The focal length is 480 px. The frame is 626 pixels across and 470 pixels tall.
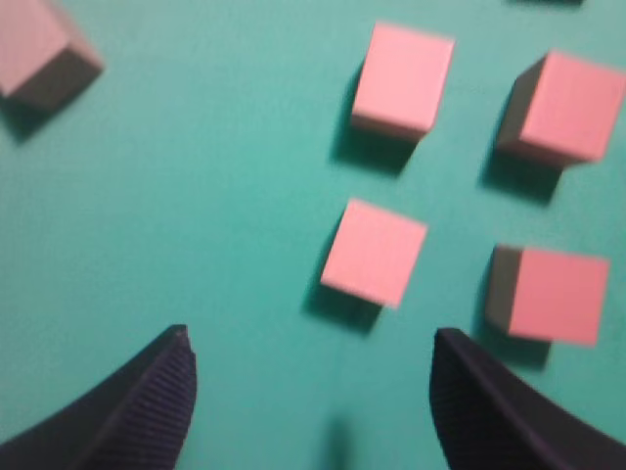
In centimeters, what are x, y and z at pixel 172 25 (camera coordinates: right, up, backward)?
(-6.2, 8.4, -21.1)

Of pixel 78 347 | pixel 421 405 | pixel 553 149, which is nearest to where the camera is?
pixel 421 405

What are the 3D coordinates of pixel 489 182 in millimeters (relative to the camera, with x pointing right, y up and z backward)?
(74, 15, -204)

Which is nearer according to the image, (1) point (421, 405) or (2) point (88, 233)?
(1) point (421, 405)

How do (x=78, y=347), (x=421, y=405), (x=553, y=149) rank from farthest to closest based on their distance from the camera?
(x=78, y=347)
(x=553, y=149)
(x=421, y=405)

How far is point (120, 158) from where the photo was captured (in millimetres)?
211

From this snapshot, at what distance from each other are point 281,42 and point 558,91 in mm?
112

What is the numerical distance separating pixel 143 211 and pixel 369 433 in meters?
0.14

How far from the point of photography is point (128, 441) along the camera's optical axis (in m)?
0.07

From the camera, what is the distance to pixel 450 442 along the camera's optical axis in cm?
9.3

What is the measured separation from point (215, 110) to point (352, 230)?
8.3 cm

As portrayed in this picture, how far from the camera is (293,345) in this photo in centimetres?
20.6

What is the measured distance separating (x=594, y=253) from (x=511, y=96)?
74mm

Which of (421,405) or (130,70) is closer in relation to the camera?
(421,405)

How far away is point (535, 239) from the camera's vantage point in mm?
203

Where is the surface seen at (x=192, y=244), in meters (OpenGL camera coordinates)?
(-0.053, -0.012, -0.209)

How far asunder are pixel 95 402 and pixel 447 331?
73 millimetres

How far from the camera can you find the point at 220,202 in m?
0.21

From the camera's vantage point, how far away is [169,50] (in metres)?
0.21

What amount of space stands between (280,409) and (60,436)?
14.4cm

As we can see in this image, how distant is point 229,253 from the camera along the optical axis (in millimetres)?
208

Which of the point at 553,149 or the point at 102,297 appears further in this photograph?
the point at 102,297

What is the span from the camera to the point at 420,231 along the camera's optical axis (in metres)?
0.18
